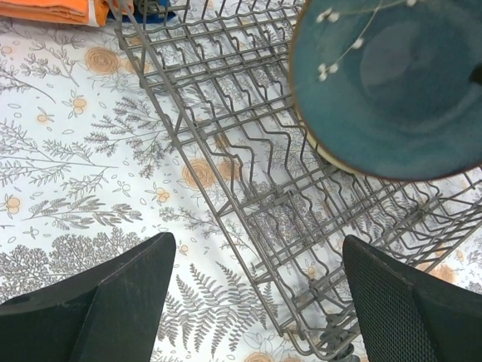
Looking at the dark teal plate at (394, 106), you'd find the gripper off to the left in this shot.
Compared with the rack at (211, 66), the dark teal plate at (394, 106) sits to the right in the photo.
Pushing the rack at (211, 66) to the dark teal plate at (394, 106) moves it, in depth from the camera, closer
